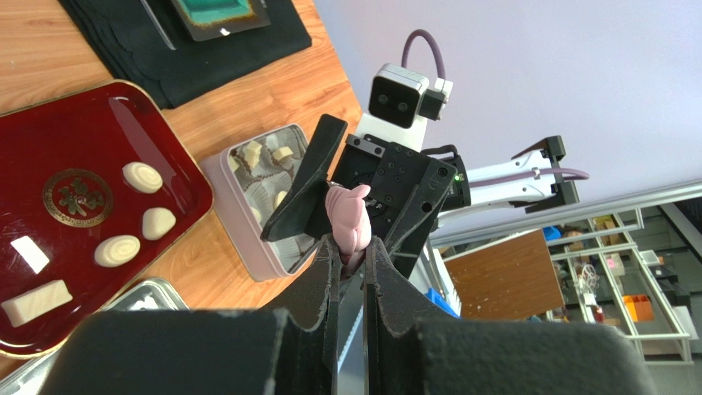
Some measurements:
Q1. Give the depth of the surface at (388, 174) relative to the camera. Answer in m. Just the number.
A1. 0.292

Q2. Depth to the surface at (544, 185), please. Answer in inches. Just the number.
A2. 17.4

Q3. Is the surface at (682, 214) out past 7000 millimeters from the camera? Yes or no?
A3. no

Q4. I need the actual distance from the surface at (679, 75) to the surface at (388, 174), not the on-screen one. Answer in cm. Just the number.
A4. 80.6

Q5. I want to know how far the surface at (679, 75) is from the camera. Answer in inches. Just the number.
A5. 28.5

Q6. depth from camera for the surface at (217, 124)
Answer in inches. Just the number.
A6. 19.4

